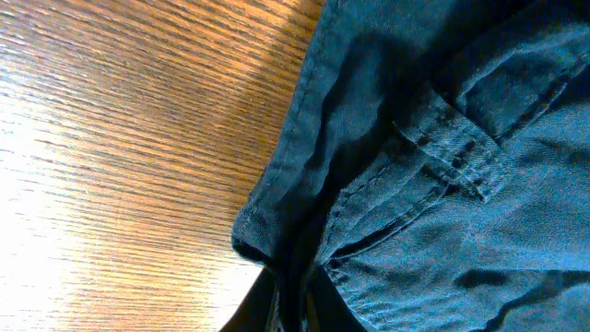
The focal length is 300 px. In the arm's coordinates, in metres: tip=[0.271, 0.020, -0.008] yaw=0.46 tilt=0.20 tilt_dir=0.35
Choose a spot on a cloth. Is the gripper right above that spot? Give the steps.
Cloth: at (412, 221)
Where the gripper would land: (292, 272)
Offset right in the image ≈ 0.038 m
Offset up in the image ≈ 0.016 m
Image right, in the arm's axes = (cos(yaw), sin(yaw)) = (cos(0.46), sin(0.46)) = (0.896, 0.444)
Image up, in the arm's axes = (-sin(yaw), cos(yaw)) = (-0.444, 0.896)
Move = offset right * image right + offset up * image up = 0.038 * (0.896, 0.444) + 0.016 * (-0.444, 0.896) = (0.027, 0.031) m
New position = tip + move = (0.271, 0.020) + (0.027, 0.031) = (0.298, 0.051) m
Length of the move = sqrt(0.027^2 + 0.031^2) = 0.041 m
Lined up (within 0.02 m)? 0.041 >= 0.02, so no
